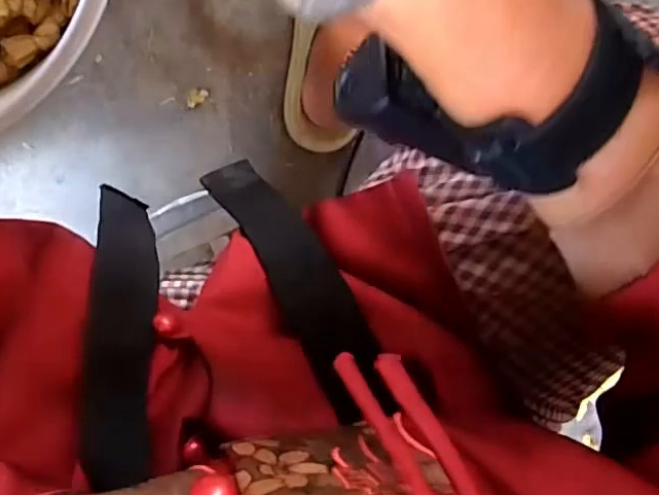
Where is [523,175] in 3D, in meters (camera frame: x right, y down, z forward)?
(0.058, -0.020, 0.181)

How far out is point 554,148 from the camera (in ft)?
0.553

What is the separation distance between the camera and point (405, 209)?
30.0 centimetres

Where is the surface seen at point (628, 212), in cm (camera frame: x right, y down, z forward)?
(9.2, -0.9, 17.8)

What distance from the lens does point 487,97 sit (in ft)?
0.523

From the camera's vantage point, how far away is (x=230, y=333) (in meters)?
0.269

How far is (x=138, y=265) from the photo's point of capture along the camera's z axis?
29.2 centimetres

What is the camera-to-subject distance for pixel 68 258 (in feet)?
0.937

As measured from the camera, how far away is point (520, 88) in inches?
6.07

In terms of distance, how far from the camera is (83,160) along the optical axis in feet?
1.878

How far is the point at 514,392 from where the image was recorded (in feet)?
1.054
